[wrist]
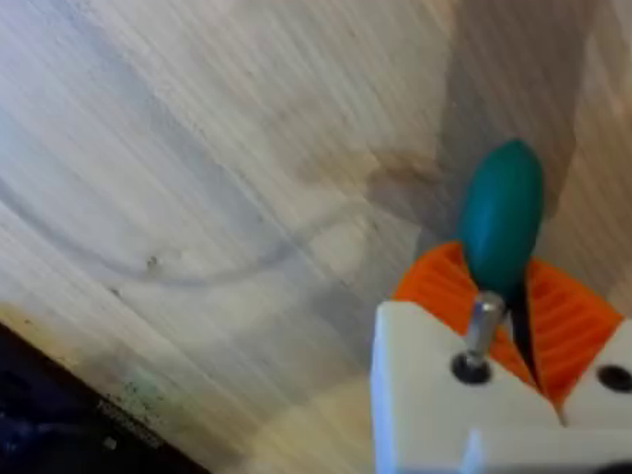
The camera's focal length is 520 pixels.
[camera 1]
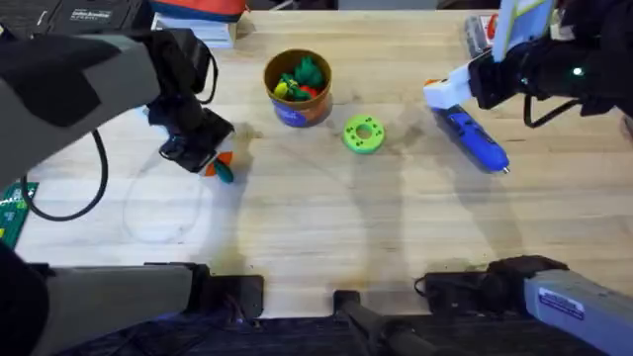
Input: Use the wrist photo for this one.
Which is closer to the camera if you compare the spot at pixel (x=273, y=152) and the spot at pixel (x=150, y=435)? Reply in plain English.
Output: Between the spot at pixel (x=273, y=152) and the spot at pixel (x=150, y=435), the one more in the foreground is the spot at pixel (x=273, y=152).
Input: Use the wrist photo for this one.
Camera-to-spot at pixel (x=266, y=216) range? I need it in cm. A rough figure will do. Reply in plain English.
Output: Along the camera's viewing axis, the spot at pixel (x=266, y=216) is 22 centimeters out.
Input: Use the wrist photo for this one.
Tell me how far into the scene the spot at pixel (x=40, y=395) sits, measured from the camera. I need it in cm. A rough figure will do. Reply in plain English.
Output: The spot at pixel (x=40, y=395) has a depth from the camera of 27 centimeters.
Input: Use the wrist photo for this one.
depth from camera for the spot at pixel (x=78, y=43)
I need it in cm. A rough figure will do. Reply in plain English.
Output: The spot at pixel (x=78, y=43) lies at roughly 19 centimeters from the camera.
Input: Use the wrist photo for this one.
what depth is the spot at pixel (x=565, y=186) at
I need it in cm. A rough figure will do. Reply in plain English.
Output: The estimated depth of the spot at pixel (x=565, y=186) from the camera is 20 centimeters.
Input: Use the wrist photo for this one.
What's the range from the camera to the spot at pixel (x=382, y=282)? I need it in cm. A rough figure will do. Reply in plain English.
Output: Along the camera's viewing axis, the spot at pixel (x=382, y=282) is 23 centimeters out.
